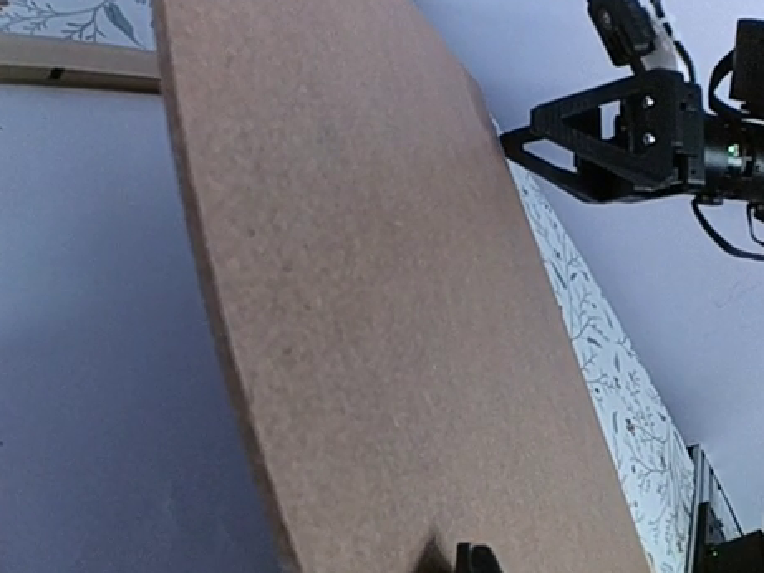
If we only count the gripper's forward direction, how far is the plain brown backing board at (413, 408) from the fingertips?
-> 0.014 metres
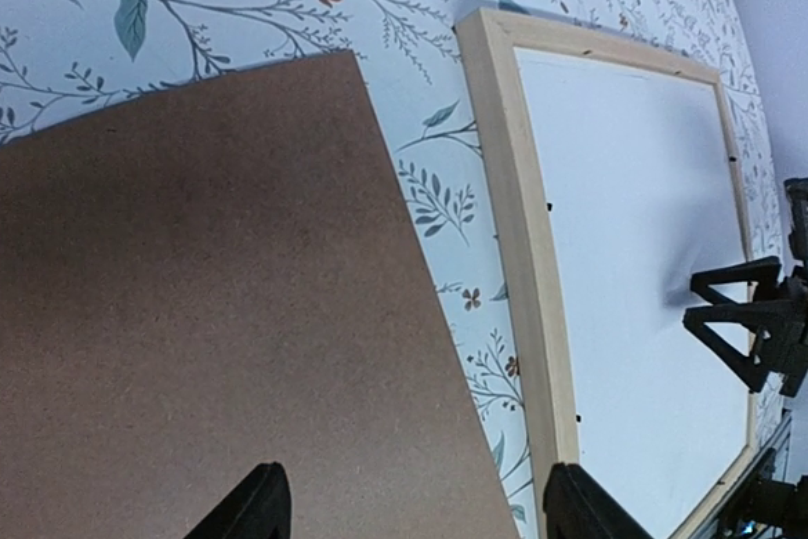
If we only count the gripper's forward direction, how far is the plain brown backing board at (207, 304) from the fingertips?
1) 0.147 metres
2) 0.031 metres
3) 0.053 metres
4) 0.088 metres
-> 4) 0.088 metres
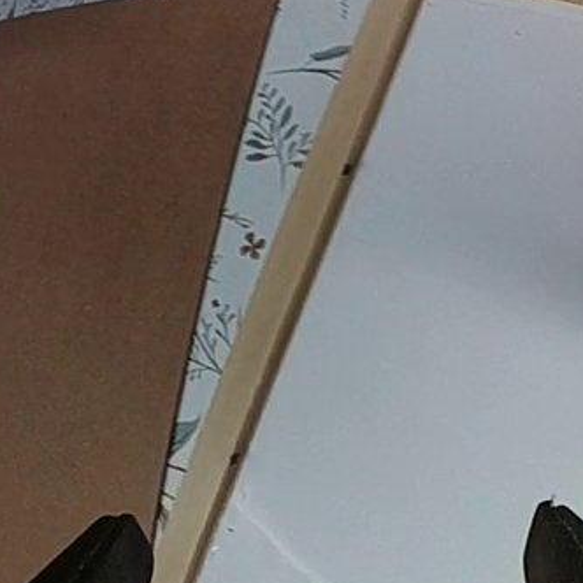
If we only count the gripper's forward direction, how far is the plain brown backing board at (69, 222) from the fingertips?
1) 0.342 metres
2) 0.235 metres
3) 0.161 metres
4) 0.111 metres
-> 2) 0.235 metres
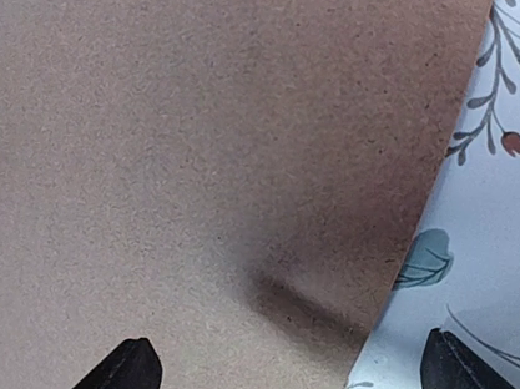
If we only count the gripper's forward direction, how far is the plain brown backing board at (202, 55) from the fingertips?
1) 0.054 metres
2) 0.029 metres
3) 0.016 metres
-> 1) 0.054 metres
